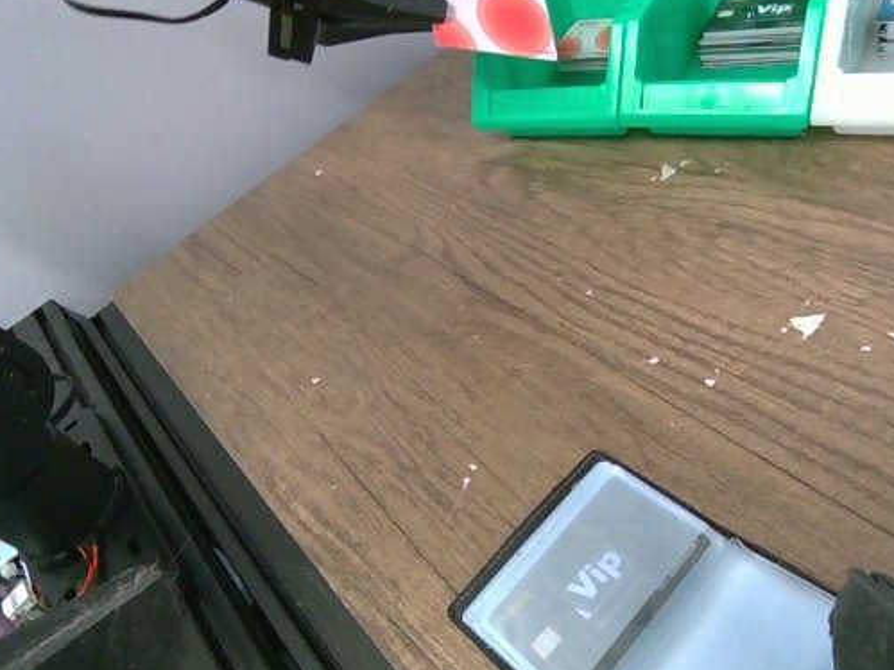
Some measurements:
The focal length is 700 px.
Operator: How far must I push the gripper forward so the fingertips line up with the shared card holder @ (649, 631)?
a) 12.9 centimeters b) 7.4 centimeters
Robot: a)
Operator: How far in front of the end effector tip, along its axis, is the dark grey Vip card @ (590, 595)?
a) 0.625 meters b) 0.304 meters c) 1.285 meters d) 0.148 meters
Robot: d)
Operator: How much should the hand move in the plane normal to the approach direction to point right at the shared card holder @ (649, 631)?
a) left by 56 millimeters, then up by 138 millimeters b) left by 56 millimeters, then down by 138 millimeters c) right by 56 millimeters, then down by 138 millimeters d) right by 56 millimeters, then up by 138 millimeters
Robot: c)
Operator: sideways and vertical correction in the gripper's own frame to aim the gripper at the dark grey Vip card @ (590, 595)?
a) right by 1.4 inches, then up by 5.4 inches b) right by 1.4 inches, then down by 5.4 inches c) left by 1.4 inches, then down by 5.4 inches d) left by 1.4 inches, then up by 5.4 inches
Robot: b)
